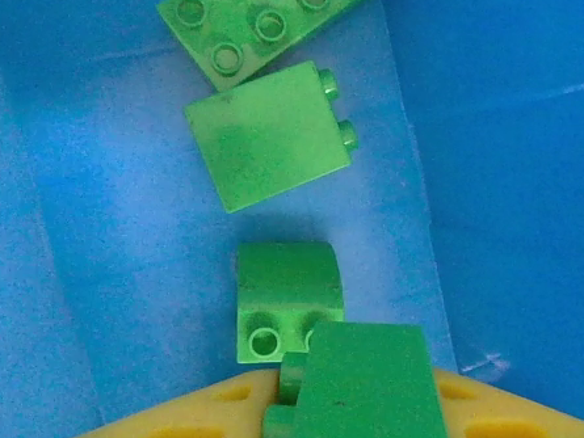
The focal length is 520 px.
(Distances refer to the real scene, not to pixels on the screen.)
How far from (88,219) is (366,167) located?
9.4 cm

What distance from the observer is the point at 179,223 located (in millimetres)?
174

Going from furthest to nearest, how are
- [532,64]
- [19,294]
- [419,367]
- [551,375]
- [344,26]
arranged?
[344,26] → [19,294] → [551,375] → [532,64] → [419,367]

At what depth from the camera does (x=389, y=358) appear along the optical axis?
0.253 ft

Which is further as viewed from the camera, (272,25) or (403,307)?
(403,307)

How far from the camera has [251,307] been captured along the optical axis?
6.01 inches

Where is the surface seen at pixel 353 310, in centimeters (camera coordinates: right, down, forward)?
(2.2, 3.2, 18.4)

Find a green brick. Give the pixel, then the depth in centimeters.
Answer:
(361,428), 6.2 centimeters

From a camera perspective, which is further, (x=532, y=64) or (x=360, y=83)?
(x=360, y=83)

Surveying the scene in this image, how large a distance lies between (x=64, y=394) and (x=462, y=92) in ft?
0.484

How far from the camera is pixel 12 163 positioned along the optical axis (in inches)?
6.32

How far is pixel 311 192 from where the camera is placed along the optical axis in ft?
0.582

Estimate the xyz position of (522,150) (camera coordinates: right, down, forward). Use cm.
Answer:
(5.3, -1.6, 11.4)

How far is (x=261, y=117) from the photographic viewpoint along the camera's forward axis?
0.467 feet

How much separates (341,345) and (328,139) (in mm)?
76

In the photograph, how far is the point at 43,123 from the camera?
166 mm

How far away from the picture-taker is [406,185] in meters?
0.180

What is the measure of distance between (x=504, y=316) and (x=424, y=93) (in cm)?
7.2
